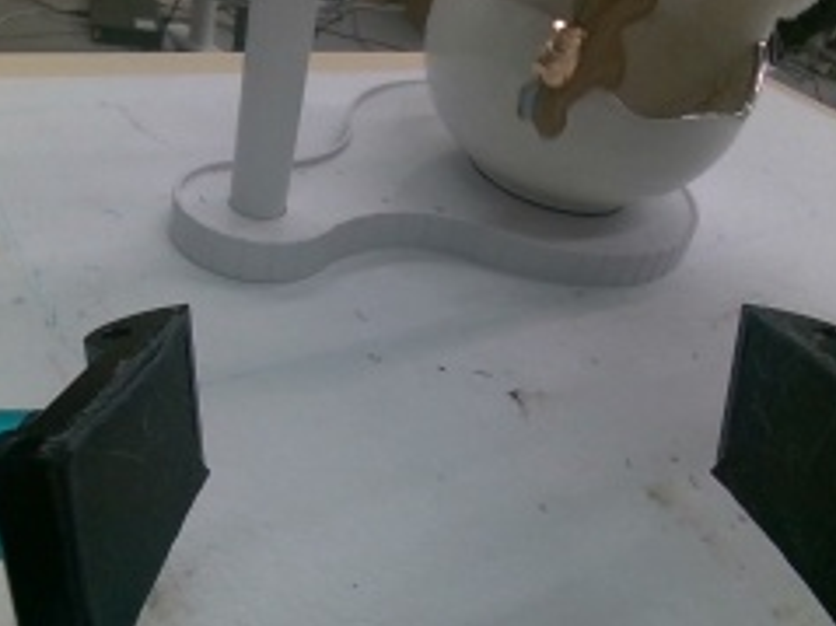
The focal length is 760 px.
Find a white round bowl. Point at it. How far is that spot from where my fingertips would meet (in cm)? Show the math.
Where the fingertips would meet: pixel (460, 396), depth ~ 11.4 cm
White round bowl: pixel (582, 120), depth ~ 27.1 cm
Ahead = object depth - fingertip depth = 27.1 - 11.4 = 15.7 cm
Right of the fingertips ~ 5.7 cm
Down from the fingertips ~ -8.8 cm
Total distance = sqrt(ahead**2 + right**2 + down**2) = sqrt(15.7**2 + 5.7**2 + (-8.8)**2) = 18.9 cm
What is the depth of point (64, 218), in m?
0.264
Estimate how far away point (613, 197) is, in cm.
30.2
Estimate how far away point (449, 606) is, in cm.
17.9
